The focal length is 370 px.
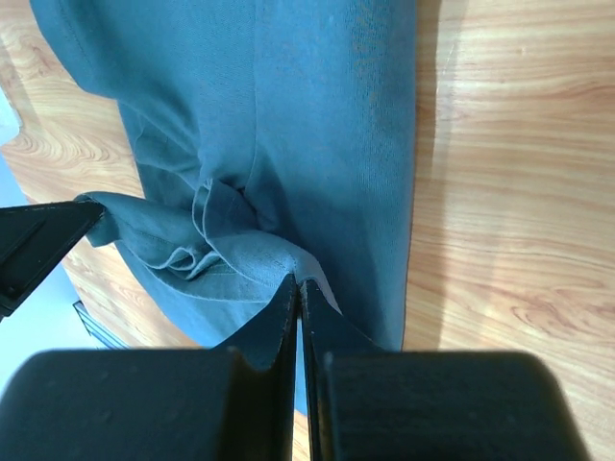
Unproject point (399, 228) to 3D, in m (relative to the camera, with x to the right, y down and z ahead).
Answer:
(0.043, 0.000, 0.166)

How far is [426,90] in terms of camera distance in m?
0.142

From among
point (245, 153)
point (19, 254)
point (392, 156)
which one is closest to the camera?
point (392, 156)

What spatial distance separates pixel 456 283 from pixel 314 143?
9.4cm

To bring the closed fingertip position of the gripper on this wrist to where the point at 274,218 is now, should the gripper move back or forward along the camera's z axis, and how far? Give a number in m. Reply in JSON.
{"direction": "forward", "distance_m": 0.059}

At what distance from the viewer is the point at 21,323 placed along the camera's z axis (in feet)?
2.219

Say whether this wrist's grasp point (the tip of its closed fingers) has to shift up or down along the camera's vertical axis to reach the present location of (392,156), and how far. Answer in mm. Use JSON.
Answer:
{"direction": "up", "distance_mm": 49}

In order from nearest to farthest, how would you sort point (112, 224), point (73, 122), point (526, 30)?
point (526, 30) < point (112, 224) < point (73, 122)

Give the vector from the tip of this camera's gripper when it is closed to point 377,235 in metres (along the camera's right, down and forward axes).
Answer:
(0.035, -0.017, 0.022)

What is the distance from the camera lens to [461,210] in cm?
15.6

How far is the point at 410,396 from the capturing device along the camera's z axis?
0.102 ft

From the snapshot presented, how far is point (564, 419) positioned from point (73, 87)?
1.255 feet

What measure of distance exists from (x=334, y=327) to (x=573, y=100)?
4.11 inches

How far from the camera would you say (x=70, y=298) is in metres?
0.739

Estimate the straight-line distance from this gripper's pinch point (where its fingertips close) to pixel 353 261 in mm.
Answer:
45

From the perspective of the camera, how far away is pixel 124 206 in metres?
0.262

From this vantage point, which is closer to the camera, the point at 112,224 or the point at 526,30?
the point at 526,30

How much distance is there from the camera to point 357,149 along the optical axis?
0.153 m

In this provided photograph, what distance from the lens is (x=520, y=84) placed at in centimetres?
12.2

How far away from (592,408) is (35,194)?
66.3 cm

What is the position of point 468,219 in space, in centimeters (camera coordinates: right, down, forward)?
(7.0, -0.4, 15.6)

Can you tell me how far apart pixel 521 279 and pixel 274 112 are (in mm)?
131

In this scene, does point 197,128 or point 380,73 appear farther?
point 197,128

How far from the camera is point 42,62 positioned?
32.5 centimetres

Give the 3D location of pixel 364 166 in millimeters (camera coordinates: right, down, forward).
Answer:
(26, -26, 155)

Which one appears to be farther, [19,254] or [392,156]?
[19,254]

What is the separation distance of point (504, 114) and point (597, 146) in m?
0.029
